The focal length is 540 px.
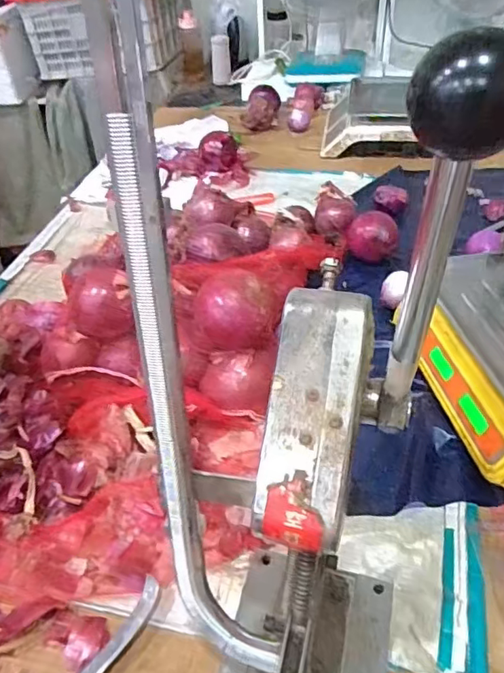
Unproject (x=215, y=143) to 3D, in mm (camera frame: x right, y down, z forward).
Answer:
(-85, -444, 1230)

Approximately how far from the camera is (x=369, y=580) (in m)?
0.565

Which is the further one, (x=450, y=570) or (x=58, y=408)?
(x=58, y=408)

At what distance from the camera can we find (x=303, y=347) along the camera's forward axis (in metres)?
0.363

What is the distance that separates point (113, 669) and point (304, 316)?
395mm

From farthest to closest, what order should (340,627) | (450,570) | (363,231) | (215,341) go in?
1. (363,231)
2. (215,341)
3. (450,570)
4. (340,627)

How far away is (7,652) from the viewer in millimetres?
511

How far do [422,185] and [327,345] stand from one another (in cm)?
87.9

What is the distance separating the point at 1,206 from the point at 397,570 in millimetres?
2197

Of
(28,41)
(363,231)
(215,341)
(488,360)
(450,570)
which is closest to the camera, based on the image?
(450,570)

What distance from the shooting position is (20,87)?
5.548 feet

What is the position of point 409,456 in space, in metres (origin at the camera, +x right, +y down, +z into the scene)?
(0.191, 0.145, 0.670)

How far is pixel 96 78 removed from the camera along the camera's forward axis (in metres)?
1.654

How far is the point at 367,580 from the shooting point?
56.6 cm

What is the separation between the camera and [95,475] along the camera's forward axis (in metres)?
0.658

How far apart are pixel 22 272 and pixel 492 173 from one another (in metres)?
0.999

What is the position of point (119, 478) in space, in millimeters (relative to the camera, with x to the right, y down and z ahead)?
(-166, 176, 670)

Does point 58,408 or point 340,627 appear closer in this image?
point 340,627

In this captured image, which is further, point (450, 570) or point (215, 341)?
point (215, 341)

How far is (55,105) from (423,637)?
1.778 m

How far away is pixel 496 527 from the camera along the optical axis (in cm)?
61.7

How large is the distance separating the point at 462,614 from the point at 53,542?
1.392 feet

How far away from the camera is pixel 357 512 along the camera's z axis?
2.084ft
